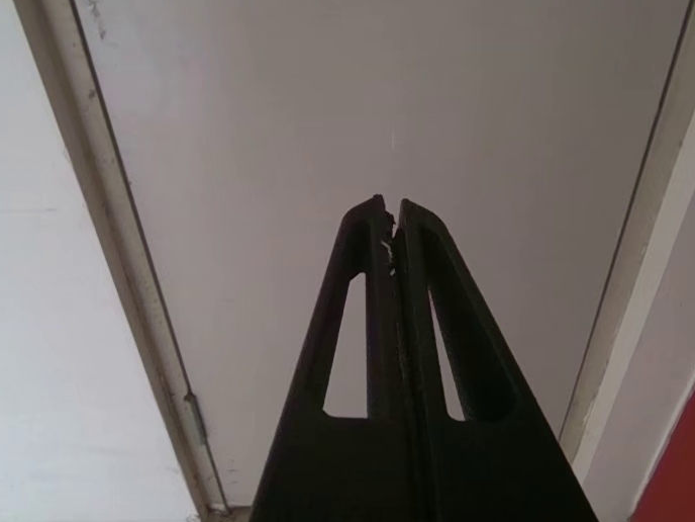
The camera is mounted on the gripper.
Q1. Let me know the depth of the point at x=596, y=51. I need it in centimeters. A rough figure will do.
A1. 53 cm

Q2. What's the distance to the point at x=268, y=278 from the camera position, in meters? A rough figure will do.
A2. 0.70 m

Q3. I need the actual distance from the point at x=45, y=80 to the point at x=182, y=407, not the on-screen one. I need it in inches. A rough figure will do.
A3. 18 in

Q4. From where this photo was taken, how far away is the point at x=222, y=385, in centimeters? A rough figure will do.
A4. 82 cm

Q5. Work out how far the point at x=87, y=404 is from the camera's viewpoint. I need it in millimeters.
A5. 800 mm

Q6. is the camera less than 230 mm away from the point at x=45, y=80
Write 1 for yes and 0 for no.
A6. 0

